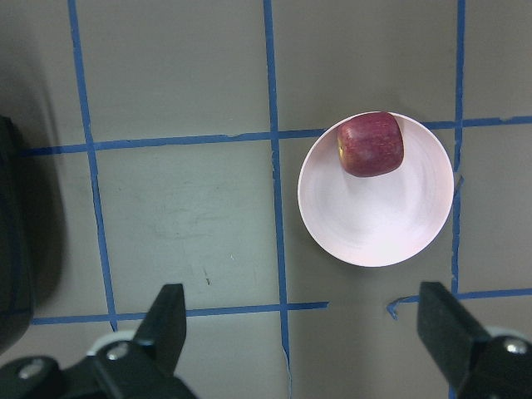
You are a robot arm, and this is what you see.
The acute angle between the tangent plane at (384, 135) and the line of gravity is 73 deg.
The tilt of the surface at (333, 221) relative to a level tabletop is 16 deg.
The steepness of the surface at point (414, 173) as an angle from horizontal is 6 deg.
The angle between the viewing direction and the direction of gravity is 10 deg.
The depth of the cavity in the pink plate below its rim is 2.4 centimeters.
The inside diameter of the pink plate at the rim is 18.4 centimeters.
